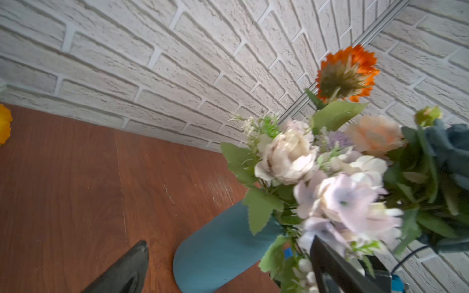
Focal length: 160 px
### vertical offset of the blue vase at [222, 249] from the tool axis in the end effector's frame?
Down 14.8 centimeters.

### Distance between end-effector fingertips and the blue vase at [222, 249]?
About 17.9 centimeters.

